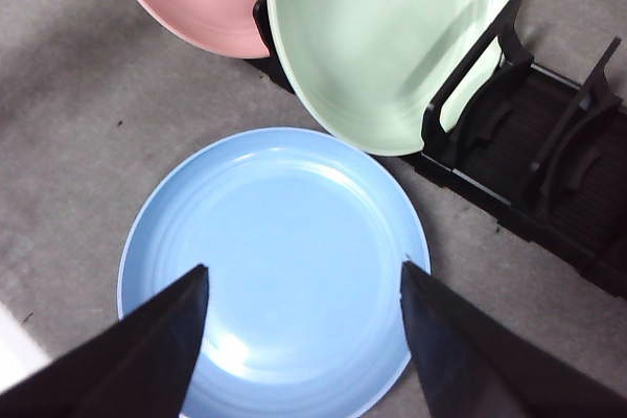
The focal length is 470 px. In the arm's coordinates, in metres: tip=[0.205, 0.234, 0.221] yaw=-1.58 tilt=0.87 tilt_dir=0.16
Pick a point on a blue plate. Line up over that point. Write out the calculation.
Blue plate: pixel (301, 227)
Going straight down, the gripper lands at: (360, 356)
Error right in the image ≈ -0.037 m
Error up in the image ≈ 0.083 m
Image right, in the arm's axes = (cos(yaw), sin(yaw)) = (cos(-1.58), sin(-1.58)) = (-0.009, -1.000)
Image up, in the arm's axes = (-sin(yaw), cos(yaw)) = (1.000, -0.009)
Move = error right · image right + error up · image up = -0.037 · (-0.009, -1.000) + 0.083 · (1.000, -0.009) = (0.083, 0.036) m
New position = tip + move = (0.205, 0.234) + (0.083, 0.036) = (0.288, 0.270) m
Distance to move = √(0.083² + 0.036²) = 0.090 m
Lined up before the move (within 0.02 m)? 0.090 ≥ 0.02, so no
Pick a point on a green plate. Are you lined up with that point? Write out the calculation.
Green plate: pixel (380, 0)
Going straight down, the gripper lands at: (360, 356)
Error right in the image ≈ 0.030 m
Error up in the image ≈ 0.208 m
Image right, in the arm's axes = (cos(yaw), sin(yaw)) = (cos(-1.58), sin(-1.58)) = (-0.009, -1.000)
Image up, in the arm's axes = (-sin(yaw), cos(yaw)) = (1.000, -0.009)
Move = error right · image right + error up · image up = 0.030 · (-0.009, -1.000) + 0.208 · (1.000, -0.009) = (0.208, -0.032) m
New position = tip + move = (0.205, 0.234) + (0.208, -0.032) = (0.413, 0.202) m
Distance to move = √(0.208² + (-0.032)²) = 0.210 m
Lined up (within 0.02 m)? 0.210 ≥ 0.02, so no
